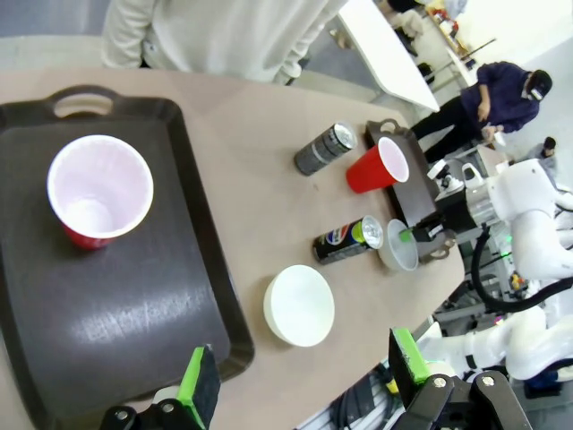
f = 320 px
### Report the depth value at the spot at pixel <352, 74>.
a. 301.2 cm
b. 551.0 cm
a. 301.2 cm

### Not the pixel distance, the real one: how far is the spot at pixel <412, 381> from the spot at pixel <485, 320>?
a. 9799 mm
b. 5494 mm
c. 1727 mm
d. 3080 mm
d. 3080 mm

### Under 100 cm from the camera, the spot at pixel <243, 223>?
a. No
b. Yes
b. Yes

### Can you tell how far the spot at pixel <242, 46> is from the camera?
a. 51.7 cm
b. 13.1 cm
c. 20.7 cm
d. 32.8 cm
a. 51.7 cm

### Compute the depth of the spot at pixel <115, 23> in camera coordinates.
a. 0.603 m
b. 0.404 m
b. 0.404 m

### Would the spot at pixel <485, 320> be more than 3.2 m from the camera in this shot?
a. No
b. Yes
a. No

